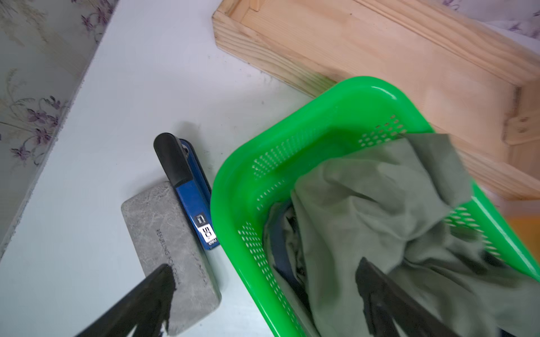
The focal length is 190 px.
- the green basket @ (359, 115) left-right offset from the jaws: right 12.9 centimeters
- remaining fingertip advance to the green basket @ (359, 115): 20.5 centimeters
